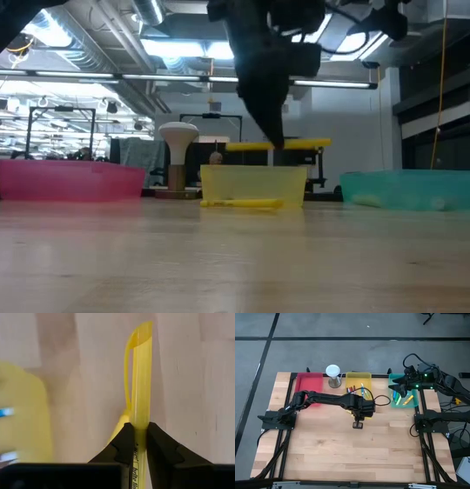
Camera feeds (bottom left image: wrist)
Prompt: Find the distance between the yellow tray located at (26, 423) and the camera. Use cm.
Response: 20.6

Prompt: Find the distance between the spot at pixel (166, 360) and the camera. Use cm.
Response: 18.6

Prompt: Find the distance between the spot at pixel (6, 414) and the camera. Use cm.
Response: 20.0

